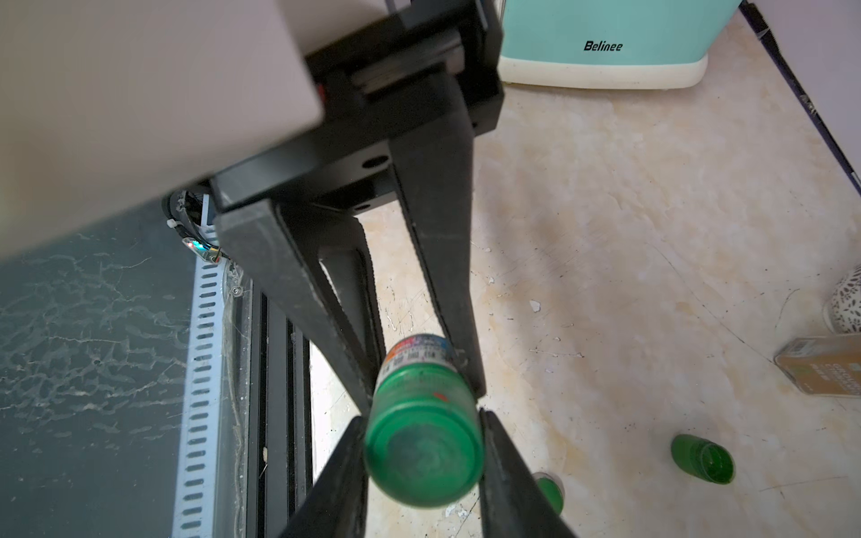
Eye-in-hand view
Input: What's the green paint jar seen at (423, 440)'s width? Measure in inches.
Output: 1 in
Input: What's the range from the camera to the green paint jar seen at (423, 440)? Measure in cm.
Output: 8 cm
